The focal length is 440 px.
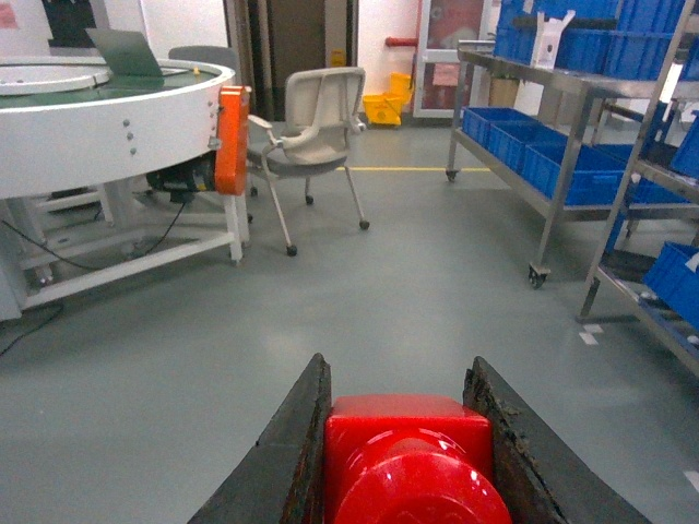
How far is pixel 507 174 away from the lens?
7.478 ft

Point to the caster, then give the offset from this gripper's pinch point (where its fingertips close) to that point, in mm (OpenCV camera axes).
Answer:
[535, 274], offset (815, -19, 1891)

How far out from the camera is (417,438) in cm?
7.7

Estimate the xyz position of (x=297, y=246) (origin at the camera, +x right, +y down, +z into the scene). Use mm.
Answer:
(-302, -146, 2341)

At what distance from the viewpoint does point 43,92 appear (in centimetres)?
165.0

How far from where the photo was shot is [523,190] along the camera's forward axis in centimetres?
211.2

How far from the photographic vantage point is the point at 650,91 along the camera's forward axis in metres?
1.603

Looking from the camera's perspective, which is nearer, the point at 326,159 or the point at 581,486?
the point at 581,486

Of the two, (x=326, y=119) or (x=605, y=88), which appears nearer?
(x=605, y=88)

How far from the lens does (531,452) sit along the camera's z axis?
0.069 m

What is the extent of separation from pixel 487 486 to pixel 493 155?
265.5 cm

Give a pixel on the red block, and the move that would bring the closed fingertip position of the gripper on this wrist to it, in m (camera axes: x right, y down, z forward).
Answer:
(410, 460), offset (0.000, 0.006, -0.033)

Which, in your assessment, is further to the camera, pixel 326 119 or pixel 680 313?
pixel 326 119

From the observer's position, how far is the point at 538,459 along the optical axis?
68mm

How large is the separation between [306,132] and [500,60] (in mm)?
1178

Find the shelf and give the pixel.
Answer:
[568,143]

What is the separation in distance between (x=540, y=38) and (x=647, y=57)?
0.535 m

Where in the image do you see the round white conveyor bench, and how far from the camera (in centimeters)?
[110,121], 135.0 centimeters

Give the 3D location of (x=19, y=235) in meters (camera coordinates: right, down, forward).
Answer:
(-1.243, -0.144, 1.630)

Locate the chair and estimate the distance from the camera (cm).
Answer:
[311,124], 202.3 cm

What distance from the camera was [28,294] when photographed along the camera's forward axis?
5.198ft

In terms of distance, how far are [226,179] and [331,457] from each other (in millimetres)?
1802
